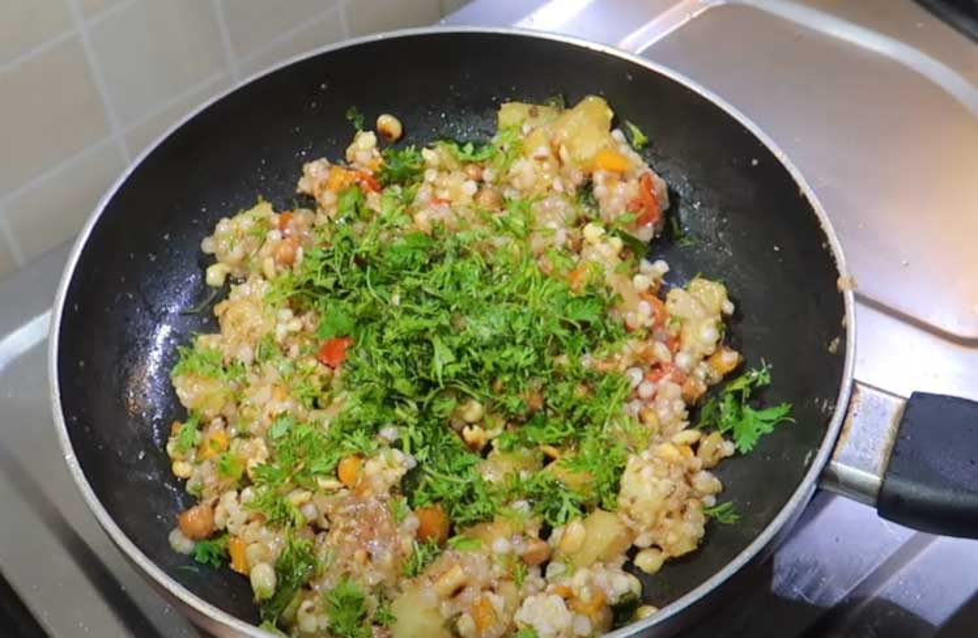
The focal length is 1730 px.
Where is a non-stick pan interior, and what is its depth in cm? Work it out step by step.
Location: (430, 105)
Endpoints: (71, 281), (823, 235)
Span in pixels = √((823 − 71)² + (281 − 235)²) = 753 px
Physical span ≈ 24.2 cm
Depth = focal length × physical span ÷ span in pixels = 1730 × 24.2 ÷ 753 = 55.6 cm
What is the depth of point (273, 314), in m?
0.547
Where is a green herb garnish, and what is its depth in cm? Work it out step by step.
Location: (743, 412)
Endpoints: (700, 426), (789, 403)
Span in pixels = √((789 − 700)² + (426 − 403)²) = 92 px
Physical span ≈ 2.8 cm
Depth = focal length × physical span ÷ span in pixels = 1730 × 2.8 ÷ 92 = 52.7 cm
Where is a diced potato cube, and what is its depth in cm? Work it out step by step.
Location: (602, 539)
Endpoints: (574, 565), (621, 520)
Span in pixels = √((621 − 574)² + (565 − 520)²) = 65 px
Physical span ≈ 1.9 cm
Depth = focal length × physical span ÷ span in pixels = 1730 × 1.9 ÷ 65 = 50.6 cm
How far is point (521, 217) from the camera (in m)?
0.563
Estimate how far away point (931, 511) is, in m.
0.451
